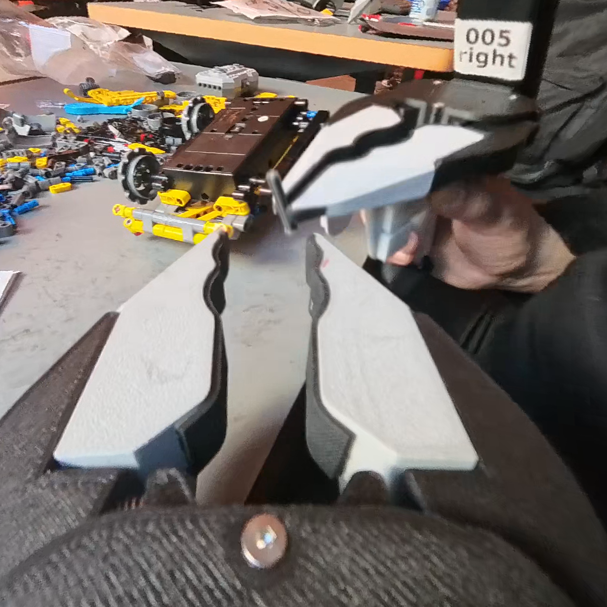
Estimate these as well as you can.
In camera coordinates, the spot at pixel (110, 37) has a depth of 598 millimetres.
Along the camera's viewing axis, the spot at pixel (130, 264) is 229 millimetres out.
In camera coordinates, the spot at pixel (456, 333) has a depth of 242 millimetres.
The Euclidean distance from the spot at pixel (329, 404) to the spot at pixel (492, 143) measures 157 millimetres.
